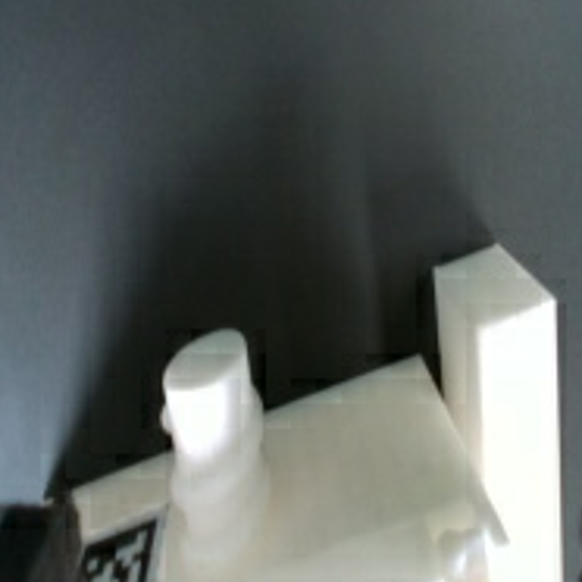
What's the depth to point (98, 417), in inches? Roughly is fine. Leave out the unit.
6
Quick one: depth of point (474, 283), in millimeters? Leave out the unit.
137
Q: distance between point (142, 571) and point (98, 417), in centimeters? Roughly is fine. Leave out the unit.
4
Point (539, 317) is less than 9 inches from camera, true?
yes
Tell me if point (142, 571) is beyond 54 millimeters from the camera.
yes
